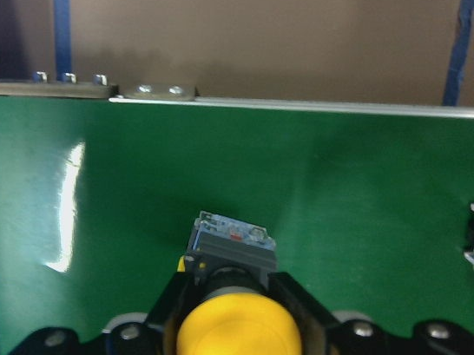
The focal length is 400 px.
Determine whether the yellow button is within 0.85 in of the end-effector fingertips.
No.
